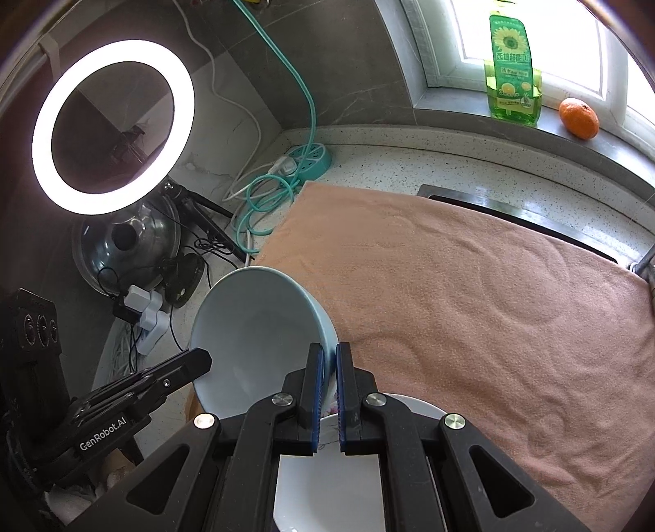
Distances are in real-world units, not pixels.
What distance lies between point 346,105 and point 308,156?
0.136 meters

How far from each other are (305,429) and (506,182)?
431mm

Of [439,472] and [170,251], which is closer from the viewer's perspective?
[439,472]

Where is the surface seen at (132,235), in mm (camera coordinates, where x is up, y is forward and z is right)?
(115, 446, -452)

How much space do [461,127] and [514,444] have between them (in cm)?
45.0

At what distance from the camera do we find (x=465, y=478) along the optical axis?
4.2 cm

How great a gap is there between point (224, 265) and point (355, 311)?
315mm

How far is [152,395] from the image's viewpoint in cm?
10.8

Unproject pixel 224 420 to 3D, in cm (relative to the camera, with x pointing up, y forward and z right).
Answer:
(-4.5, 7.0, -3.5)

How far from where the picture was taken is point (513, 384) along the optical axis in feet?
0.586

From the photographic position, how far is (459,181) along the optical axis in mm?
344

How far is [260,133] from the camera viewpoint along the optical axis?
0.515m

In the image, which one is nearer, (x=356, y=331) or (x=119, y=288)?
(x=356, y=331)

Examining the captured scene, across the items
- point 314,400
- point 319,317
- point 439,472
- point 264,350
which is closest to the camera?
point 439,472

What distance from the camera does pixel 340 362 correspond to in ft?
0.337

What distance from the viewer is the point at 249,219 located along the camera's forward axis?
506 mm

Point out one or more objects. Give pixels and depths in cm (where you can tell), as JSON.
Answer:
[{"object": "towel", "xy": [471, 295], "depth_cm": 23.7}, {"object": "ring light", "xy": [113, 127]}, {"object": "teal power strip", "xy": [309, 160]}, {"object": "blue bowl", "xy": [254, 327], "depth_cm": 16.8}]

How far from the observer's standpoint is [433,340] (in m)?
0.233
